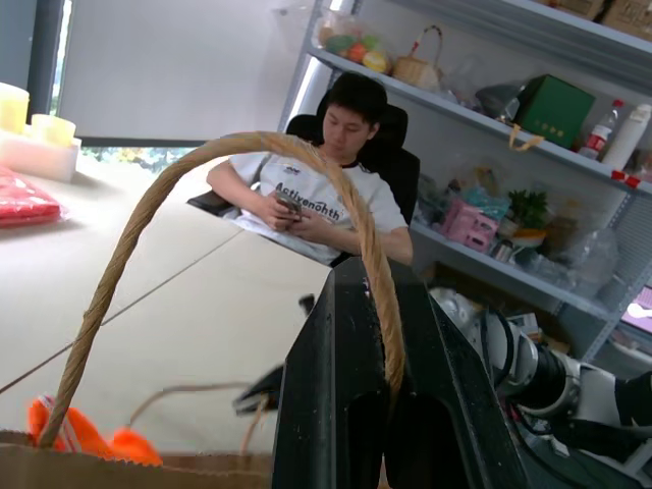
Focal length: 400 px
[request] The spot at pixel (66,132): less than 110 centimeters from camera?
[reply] yep
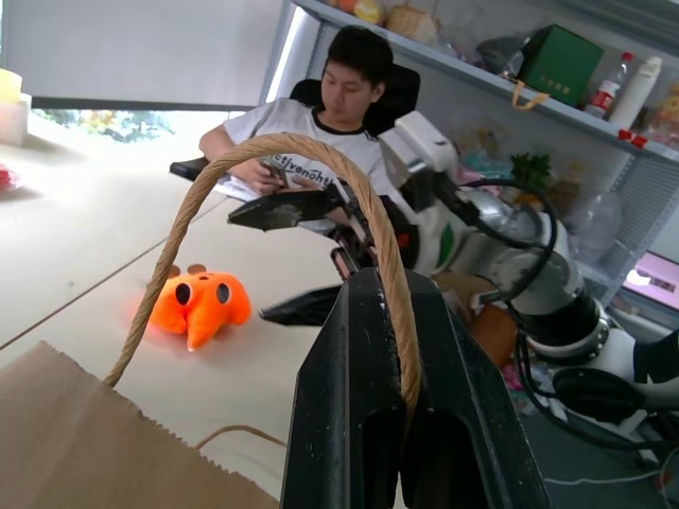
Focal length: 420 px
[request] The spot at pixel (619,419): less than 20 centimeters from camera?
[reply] nope
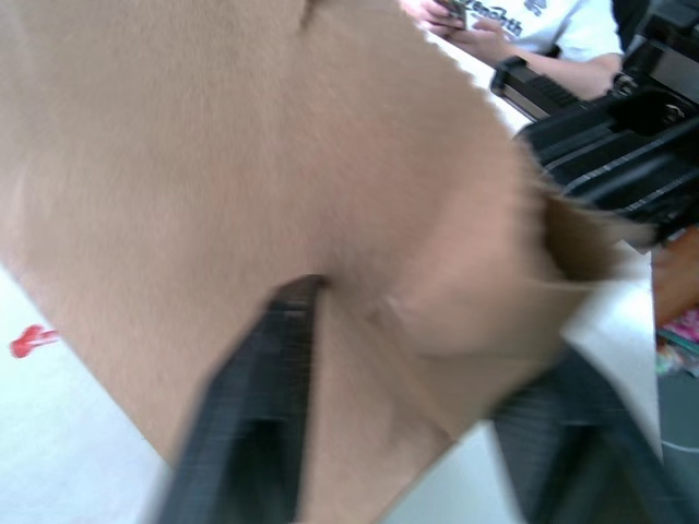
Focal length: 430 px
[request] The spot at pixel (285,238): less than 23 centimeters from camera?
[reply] yep
